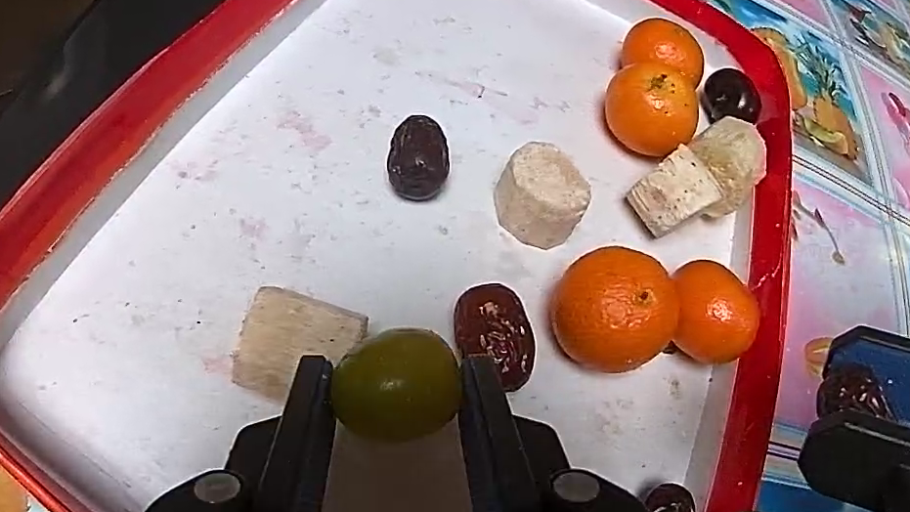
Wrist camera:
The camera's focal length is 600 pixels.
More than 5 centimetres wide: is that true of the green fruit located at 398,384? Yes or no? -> no
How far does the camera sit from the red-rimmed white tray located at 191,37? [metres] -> 0.18 metres
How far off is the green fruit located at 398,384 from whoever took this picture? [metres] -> 0.11 metres
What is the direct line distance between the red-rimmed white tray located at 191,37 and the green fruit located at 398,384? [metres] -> 0.13 metres
